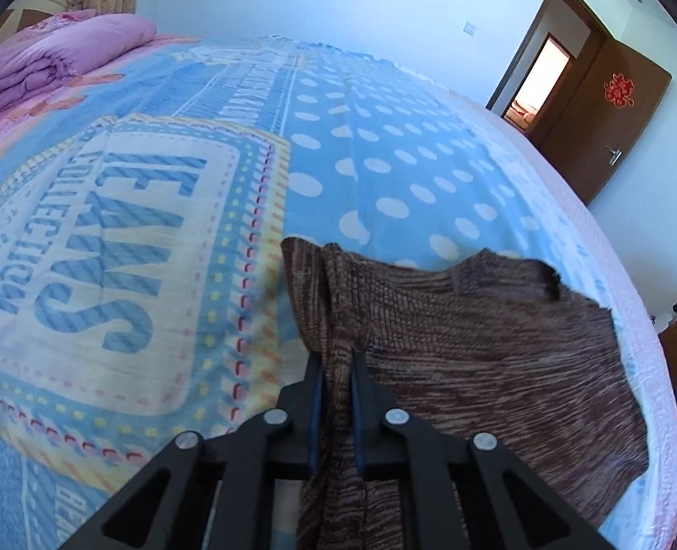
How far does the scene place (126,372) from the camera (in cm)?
10.7

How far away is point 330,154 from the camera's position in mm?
271

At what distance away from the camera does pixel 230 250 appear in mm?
168

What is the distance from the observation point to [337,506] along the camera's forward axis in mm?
90

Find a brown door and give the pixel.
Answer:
(601,123)

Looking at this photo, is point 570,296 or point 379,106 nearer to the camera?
point 570,296

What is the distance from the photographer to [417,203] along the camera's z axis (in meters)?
0.272

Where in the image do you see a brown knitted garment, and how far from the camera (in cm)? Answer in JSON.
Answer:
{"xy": [461, 334], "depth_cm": 17.6}

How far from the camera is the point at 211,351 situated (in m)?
0.130

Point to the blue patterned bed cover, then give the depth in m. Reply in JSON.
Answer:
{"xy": [155, 230], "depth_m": 0.159}

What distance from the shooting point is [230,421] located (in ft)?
0.368

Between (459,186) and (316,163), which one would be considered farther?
(459,186)

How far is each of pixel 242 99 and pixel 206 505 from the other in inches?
15.28

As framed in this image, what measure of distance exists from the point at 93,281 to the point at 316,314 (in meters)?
0.138

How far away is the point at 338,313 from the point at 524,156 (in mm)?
787

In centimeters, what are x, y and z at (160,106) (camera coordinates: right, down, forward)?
(-21.1, -20.6, 25.2)

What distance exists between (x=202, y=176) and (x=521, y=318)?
28.1 centimetres

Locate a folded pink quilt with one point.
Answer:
(56, 61)

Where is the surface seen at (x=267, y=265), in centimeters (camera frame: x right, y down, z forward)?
(-4.3, -0.6, 17.0)

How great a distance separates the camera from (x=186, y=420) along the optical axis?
0.105m

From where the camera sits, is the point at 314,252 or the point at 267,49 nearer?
the point at 314,252
